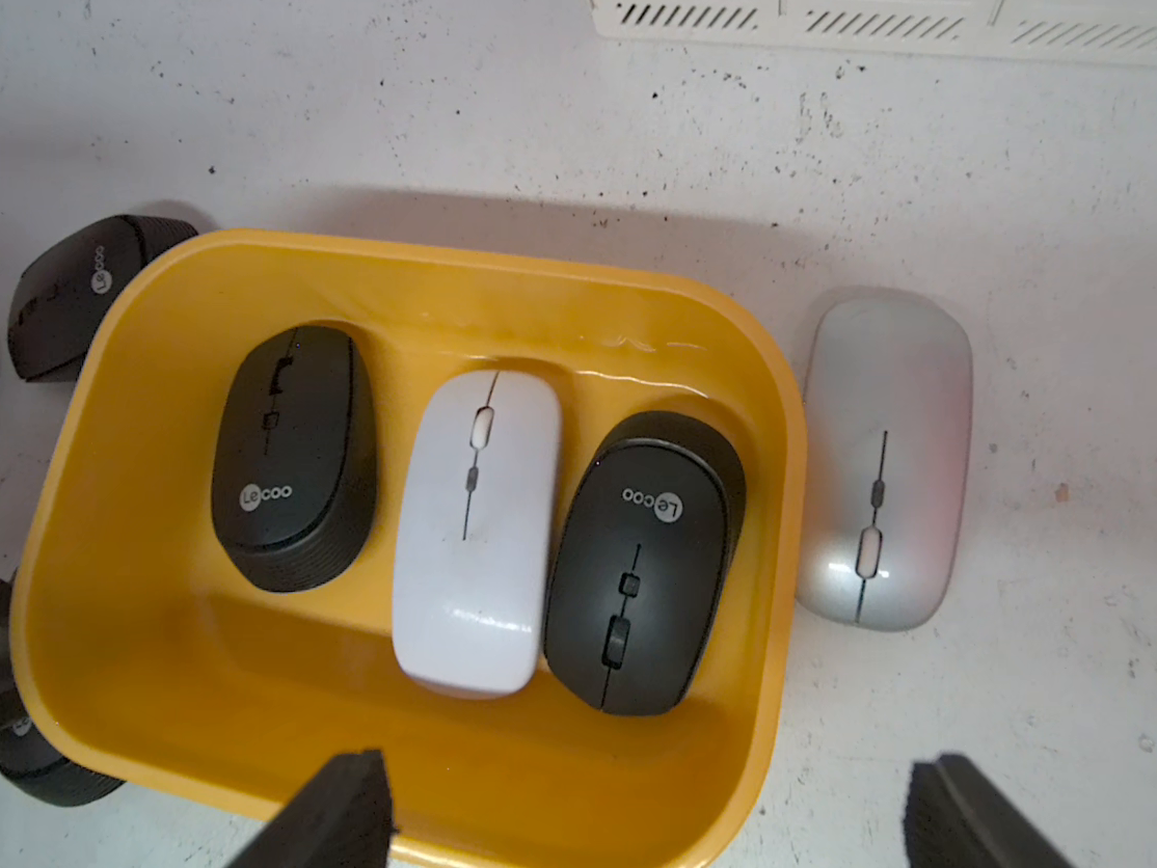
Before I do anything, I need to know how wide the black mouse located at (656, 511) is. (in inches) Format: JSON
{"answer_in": 2.2}
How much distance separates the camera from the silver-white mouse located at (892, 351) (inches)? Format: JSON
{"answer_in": 10.0}
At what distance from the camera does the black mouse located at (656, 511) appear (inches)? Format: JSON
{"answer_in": 9.3}
